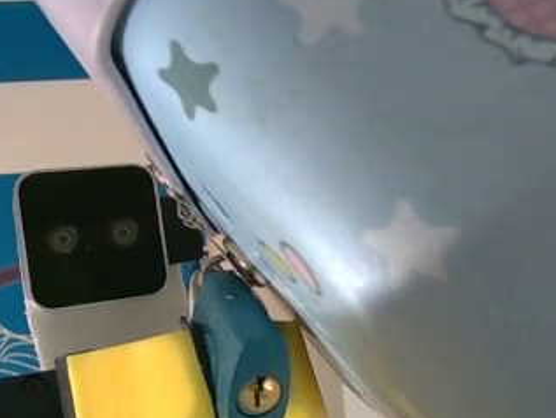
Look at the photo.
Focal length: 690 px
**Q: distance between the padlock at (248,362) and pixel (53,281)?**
4.3 inches

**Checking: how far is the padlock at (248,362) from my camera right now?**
4.5 inches

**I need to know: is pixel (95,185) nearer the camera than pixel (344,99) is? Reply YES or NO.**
NO

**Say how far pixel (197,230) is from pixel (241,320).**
4.3 inches

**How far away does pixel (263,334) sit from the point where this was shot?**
4.4 inches

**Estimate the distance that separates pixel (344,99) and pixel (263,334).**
2.5 inches

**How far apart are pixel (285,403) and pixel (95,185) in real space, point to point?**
4.6 inches

